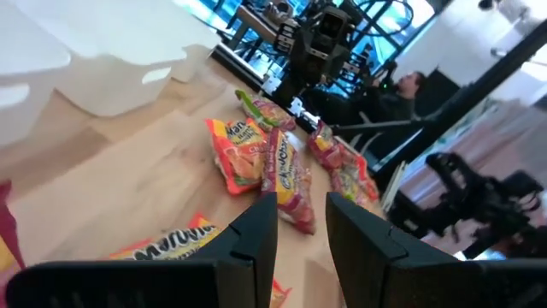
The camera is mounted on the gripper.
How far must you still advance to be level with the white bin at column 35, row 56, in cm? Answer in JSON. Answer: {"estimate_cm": 11.1}
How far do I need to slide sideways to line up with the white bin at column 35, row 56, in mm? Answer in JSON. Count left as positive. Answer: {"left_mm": 182}
